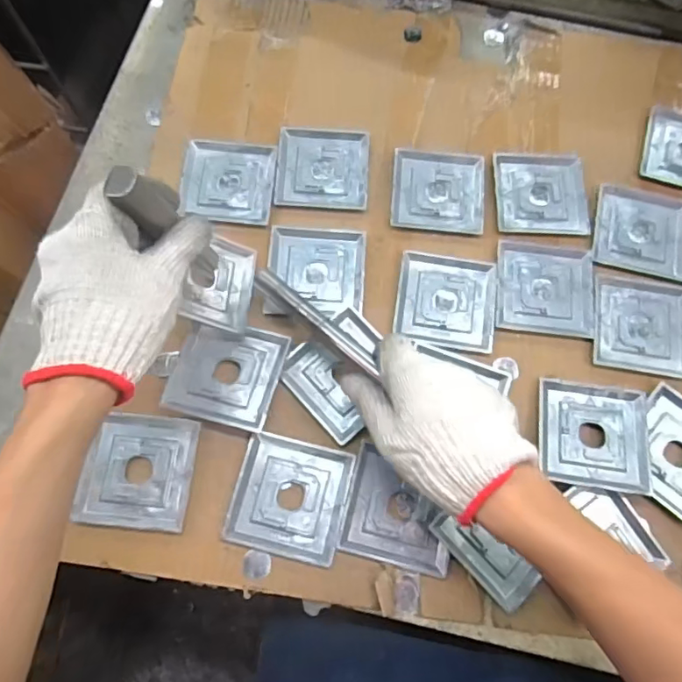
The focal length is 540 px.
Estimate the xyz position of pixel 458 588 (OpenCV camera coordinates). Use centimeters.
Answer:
(9.3, 19.5, 42.7)

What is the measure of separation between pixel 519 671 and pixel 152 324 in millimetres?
388

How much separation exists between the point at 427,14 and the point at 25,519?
0.617 m

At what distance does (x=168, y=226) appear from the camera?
377mm

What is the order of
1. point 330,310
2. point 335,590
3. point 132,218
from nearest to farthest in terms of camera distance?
1. point 132,218
2. point 335,590
3. point 330,310

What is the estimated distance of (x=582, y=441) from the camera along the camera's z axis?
455mm

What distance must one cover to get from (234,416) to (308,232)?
18.9 centimetres

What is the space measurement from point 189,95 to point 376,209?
234 millimetres

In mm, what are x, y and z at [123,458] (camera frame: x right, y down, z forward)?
(-181, 98, 449)

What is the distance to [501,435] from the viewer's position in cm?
35.4

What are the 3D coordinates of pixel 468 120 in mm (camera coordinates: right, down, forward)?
(134, -232, 570)

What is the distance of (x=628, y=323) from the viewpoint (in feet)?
1.623

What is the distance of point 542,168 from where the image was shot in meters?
0.548

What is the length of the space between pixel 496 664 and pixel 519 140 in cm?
48.9

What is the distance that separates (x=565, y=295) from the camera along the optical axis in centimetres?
50.1

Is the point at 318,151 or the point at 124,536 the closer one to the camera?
the point at 124,536

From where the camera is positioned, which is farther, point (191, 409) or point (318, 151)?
point (318, 151)

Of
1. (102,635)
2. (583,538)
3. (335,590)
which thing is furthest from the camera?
(102,635)

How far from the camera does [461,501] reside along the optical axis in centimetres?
33.2

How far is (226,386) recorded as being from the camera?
0.462 metres

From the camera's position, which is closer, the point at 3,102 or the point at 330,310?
the point at 330,310

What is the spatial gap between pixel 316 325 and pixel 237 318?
3.21 inches

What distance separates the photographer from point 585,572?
30.8cm
